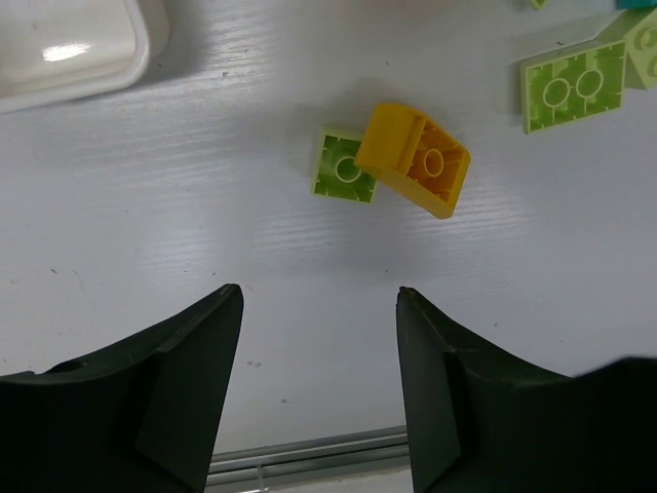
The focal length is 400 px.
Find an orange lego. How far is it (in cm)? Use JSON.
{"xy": [407, 151], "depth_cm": 18.0}
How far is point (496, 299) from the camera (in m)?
0.27
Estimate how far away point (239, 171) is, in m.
0.21
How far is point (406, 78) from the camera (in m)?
0.20
